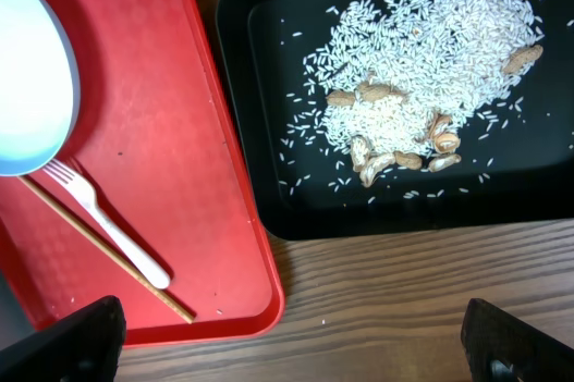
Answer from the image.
**What is the depth gap between the gripper fingertips and the wooden chopstick near (68, 217), along the approach direction only? (in m) Roughly is fine.**
0.23 metres

**Is the wooden chopstick near (68, 217) right of the gripper or left of it?**
left

